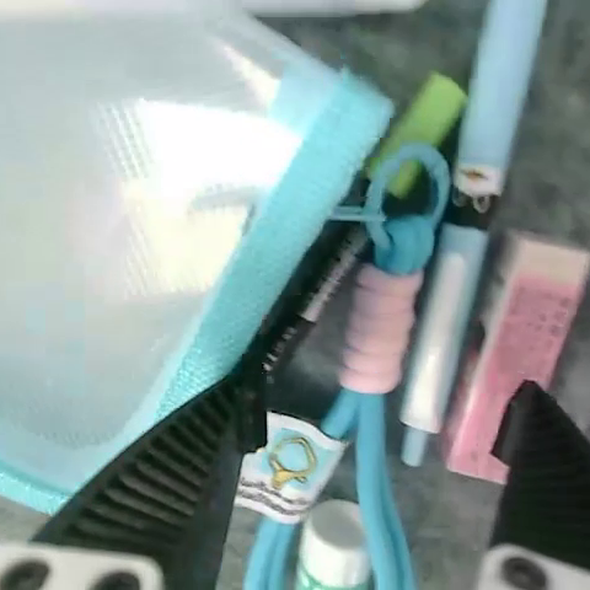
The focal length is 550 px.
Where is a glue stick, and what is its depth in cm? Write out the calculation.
Position in the image: (333, 546)
Endpoints: (300, 544), (364, 544)
Size in the image = 364 - 300 = 64 px
Real size ≈ 1.8 cm
Distance from the camera = focal length × real size / size in the image = 550 × 1.8 / 64 = 15.5 cm
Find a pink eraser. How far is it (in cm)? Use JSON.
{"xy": [521, 346], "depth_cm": 13.0}
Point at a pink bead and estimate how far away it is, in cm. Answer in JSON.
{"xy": [380, 333], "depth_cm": 13.2}
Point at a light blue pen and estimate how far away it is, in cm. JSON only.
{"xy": [497, 85], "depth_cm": 11.8}
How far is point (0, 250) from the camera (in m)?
0.141
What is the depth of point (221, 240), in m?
0.137
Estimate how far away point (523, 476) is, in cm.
9.6
